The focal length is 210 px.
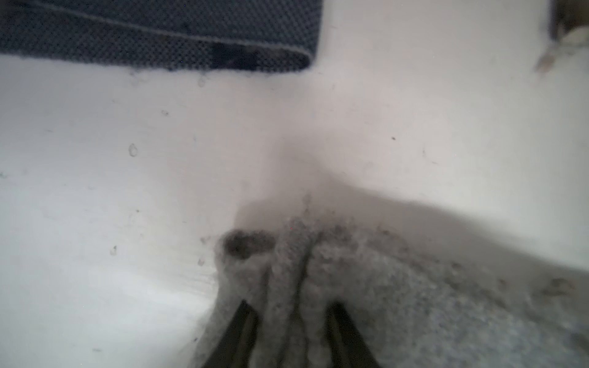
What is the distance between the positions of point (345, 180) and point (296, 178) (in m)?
0.023

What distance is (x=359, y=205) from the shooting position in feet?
0.325

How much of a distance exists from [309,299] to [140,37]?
0.123 meters

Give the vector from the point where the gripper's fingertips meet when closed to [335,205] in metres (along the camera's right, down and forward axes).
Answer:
(0.021, -0.039, 0.004)

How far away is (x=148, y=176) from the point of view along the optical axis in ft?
0.318

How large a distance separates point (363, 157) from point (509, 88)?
0.237ft

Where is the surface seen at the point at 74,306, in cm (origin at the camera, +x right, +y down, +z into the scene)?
(-10.8, 5.9, 10.2)

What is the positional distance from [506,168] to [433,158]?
0.114 ft

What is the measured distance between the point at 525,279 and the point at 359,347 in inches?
4.08

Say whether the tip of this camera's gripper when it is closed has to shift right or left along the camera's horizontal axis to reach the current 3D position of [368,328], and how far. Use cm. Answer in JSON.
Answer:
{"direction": "right", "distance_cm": 3.4}

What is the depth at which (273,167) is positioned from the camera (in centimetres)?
9.7

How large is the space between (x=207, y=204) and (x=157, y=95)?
5.2 cm

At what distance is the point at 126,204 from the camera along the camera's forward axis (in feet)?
0.321

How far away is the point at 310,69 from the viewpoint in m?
0.093

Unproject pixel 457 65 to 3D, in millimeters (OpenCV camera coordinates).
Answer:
(75, -48, 93)

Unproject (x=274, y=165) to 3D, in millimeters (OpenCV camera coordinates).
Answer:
(-8, -6, 97)

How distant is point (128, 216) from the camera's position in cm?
9.8

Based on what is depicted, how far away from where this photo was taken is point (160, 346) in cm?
10.5

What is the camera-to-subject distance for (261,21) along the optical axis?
76 mm

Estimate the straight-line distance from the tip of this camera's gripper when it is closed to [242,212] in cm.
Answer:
4.3

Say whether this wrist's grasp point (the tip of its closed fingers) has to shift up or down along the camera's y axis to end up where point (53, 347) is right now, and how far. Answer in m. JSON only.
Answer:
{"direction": "down", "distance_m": 0.029}

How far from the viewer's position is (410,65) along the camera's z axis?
0.305 ft
